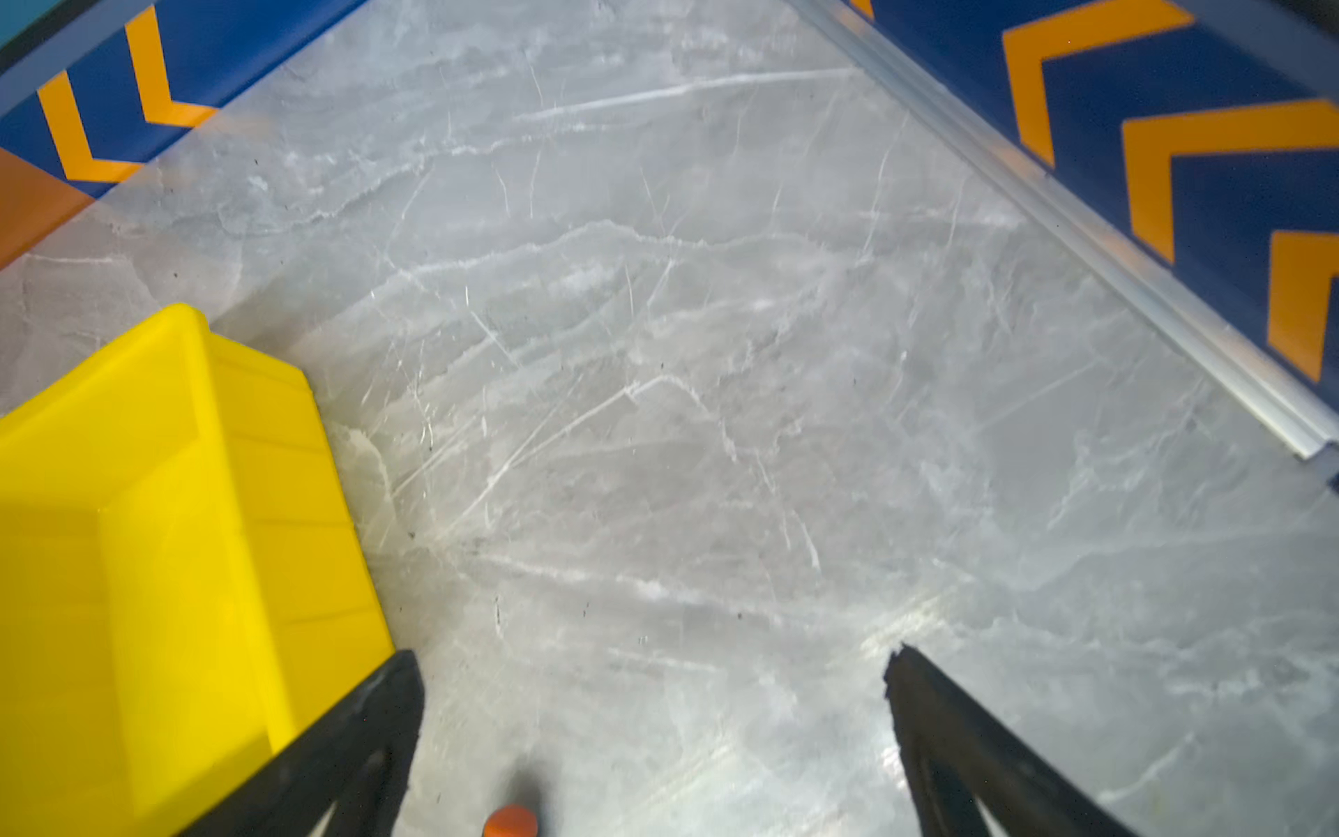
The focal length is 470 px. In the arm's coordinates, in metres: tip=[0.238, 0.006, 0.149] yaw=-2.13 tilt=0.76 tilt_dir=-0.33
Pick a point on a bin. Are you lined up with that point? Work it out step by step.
Bin: pixel (192, 623)
Spot straight below the gripper: (713, 600)
Gap right in the picture ≈ -0.301 m
Gap up in the picture ≈ -0.014 m
Picture right, in the arm's axes = (cos(yaw), sin(yaw)) = (cos(-2.13), sin(-2.13)) = (-0.531, -0.848)
Picture up, in the arm's axes = (-sin(yaw), cos(yaw)) = (0.848, -0.531)
Move = gap right × picture right + gap up × picture up = -0.301 × (-0.531, -0.848) + (-0.014) × (0.848, -0.531) = (0.148, 0.263) m
Goal = tip + move = (0.238, 0.006) + (0.148, 0.263) = (0.386, 0.269) m
Distance to move = √(0.148² + 0.263²) = 0.302 m
Lined up (within 0.02 m)? 0.302 ≥ 0.02, so no
